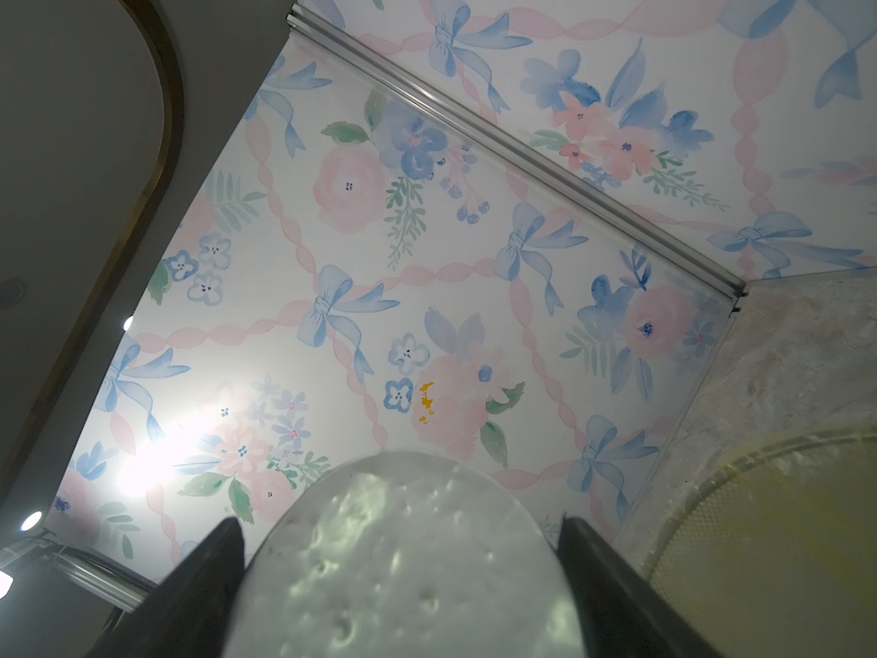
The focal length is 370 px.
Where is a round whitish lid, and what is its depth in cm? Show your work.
Location: (407, 560)
Edge pixels: (255, 554), (554, 554)
Apparent size = 554 − 255 = 299 px
Actual size ≈ 6.6 cm
Distance = focal length × actual size ÷ apparent size = 370 × 6.6 ÷ 299 = 8.2 cm
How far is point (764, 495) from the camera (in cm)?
23.6
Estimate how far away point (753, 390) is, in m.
0.56
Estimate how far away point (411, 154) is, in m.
0.68
